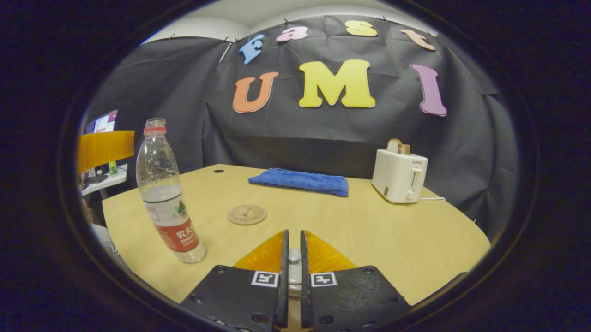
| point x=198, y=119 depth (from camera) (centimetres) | 86 |
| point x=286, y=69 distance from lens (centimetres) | 64 |
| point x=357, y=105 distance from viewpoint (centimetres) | 53 |
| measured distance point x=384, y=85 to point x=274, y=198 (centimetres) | 67 |
